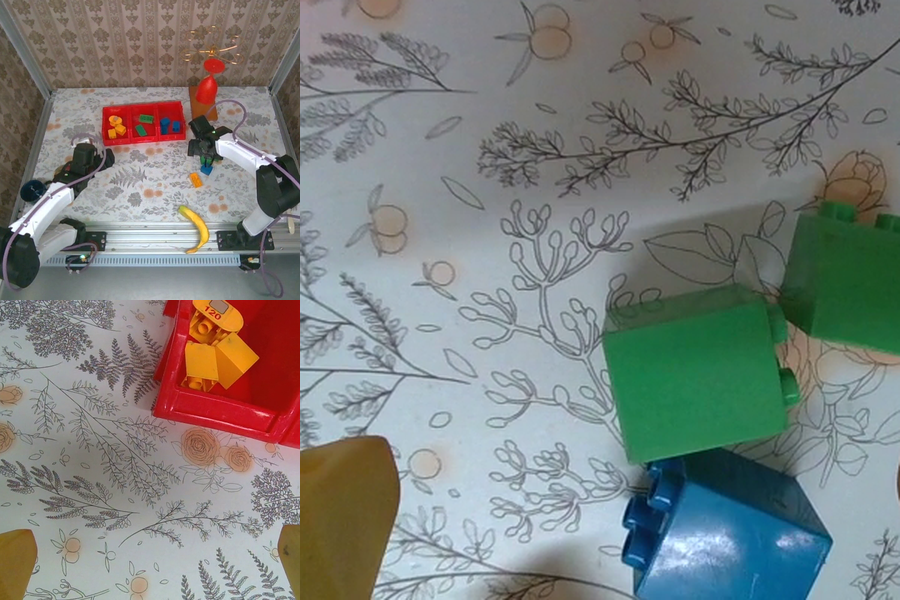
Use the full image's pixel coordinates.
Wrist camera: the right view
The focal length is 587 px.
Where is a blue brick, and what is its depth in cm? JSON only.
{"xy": [728, 540], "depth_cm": 13.6}
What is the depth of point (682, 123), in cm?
16.1
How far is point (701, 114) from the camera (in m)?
0.161
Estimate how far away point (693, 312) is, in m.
0.140
